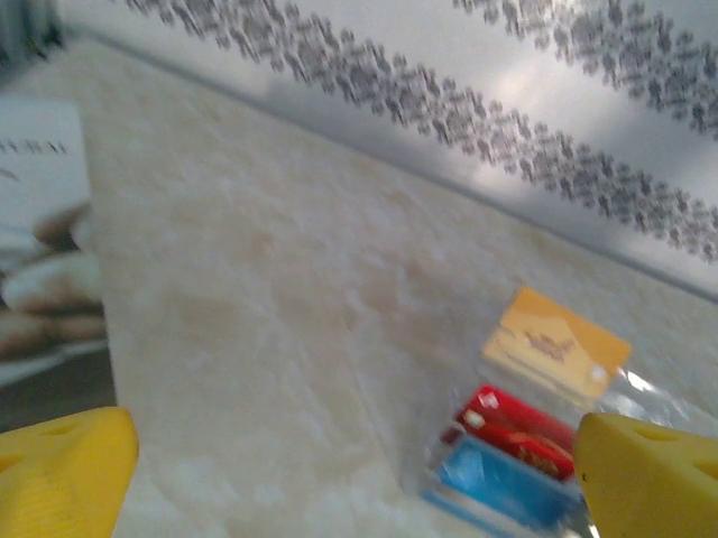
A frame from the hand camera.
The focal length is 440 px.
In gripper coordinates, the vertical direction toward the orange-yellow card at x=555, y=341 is down.
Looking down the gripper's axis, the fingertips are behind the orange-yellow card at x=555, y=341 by 16.9 centimeters.
